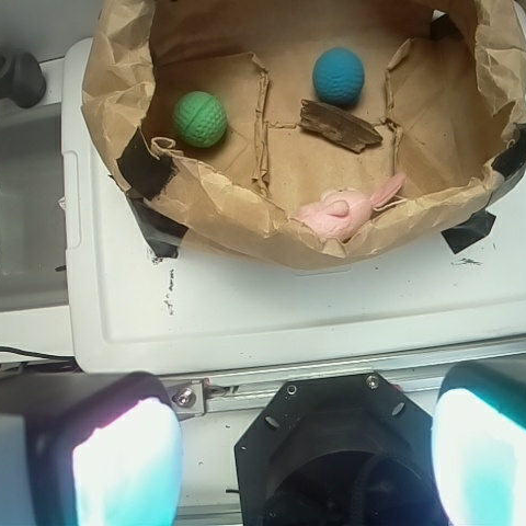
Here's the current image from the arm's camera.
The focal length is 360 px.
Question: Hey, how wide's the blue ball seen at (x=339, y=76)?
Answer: ~3.9 centimetres.

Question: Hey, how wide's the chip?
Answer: ~2.5 centimetres.

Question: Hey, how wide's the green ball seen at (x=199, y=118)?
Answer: ~3.8 centimetres.

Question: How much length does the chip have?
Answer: ~6.8 centimetres.

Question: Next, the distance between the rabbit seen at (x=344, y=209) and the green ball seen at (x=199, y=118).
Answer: ~12.3 centimetres.

